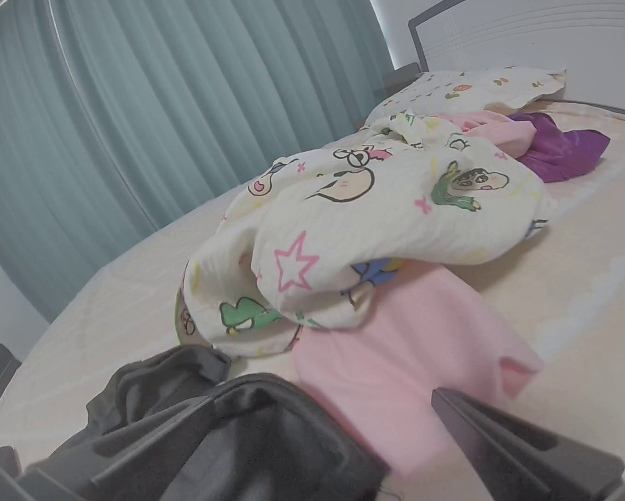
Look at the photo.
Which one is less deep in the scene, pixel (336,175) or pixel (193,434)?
pixel (193,434)
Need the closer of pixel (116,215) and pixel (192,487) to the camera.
pixel (192,487)
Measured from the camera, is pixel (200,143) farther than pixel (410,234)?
yes
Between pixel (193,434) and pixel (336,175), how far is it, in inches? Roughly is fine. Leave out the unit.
5
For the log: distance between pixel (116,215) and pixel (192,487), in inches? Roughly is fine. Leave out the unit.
68
